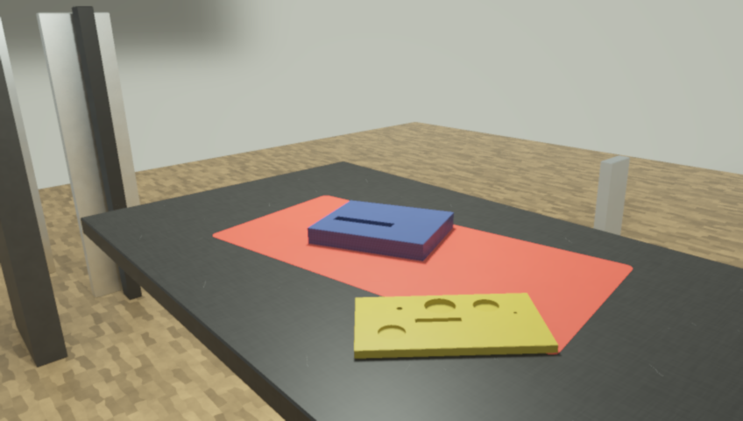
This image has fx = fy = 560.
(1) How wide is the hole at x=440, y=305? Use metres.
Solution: 0.034
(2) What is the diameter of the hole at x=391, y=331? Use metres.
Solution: 0.028
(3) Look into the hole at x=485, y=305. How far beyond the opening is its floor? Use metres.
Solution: 0.005
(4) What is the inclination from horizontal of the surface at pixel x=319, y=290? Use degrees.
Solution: 0
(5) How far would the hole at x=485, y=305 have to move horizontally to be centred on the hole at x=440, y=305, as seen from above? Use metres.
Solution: 0.049
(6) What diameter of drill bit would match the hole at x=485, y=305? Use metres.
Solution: 0.028
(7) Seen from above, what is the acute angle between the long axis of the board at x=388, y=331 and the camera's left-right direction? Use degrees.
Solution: 1
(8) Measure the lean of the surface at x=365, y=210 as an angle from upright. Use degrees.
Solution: 90
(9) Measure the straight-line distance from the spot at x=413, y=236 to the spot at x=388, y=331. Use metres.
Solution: 0.213
